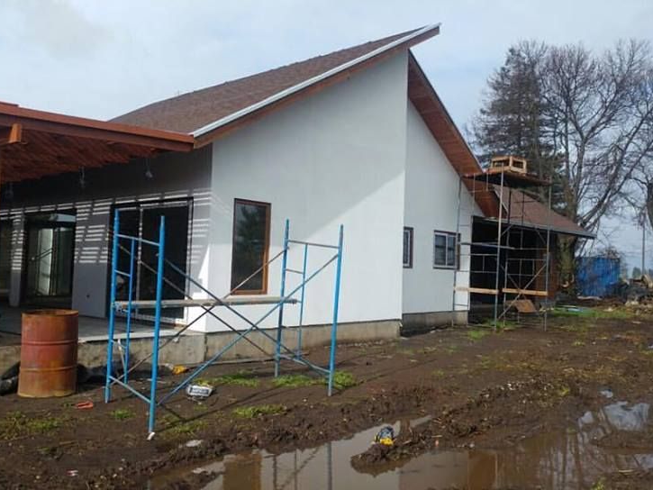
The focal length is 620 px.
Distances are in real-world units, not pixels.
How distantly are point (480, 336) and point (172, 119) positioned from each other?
28.1 ft

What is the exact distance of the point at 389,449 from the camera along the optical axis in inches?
229

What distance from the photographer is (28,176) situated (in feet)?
42.2

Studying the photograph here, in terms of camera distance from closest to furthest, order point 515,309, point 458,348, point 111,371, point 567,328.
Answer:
point 111,371
point 458,348
point 567,328
point 515,309

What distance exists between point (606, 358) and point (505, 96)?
26692 millimetres

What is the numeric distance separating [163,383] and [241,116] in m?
4.09

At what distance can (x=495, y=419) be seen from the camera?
23.3ft

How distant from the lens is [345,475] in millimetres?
5287

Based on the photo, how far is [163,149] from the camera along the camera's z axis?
353 inches

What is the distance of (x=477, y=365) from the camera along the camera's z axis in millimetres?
10524

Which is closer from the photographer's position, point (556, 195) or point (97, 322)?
point (97, 322)

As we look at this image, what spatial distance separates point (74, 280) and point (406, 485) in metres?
9.30

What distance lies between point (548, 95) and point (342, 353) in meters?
28.0

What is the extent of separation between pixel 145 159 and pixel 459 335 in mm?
8371

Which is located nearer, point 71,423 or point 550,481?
point 550,481

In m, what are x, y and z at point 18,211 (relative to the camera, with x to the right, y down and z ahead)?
(-7.20, -0.79, 14.53)

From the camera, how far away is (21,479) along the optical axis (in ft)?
15.8

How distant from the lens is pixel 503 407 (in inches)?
301

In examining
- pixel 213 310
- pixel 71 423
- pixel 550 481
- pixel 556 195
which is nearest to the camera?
pixel 550 481

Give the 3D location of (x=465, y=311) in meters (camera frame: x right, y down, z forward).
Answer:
(3.90, 1.86, 17.24)

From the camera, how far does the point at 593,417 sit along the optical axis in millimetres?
7468

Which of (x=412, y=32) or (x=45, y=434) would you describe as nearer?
(x=45, y=434)

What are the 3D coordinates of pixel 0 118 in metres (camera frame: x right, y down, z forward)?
(-3.75, -1.46, 7.16)
